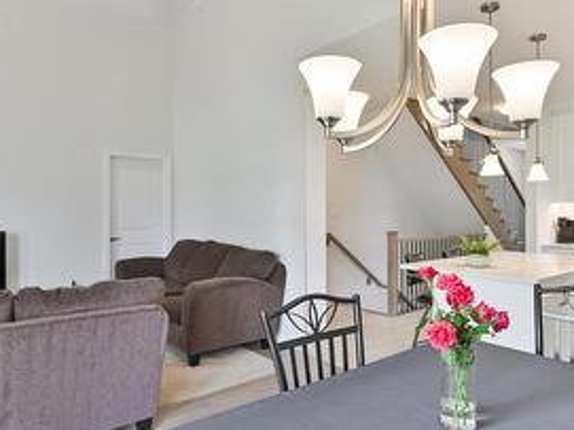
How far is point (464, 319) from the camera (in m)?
1.18
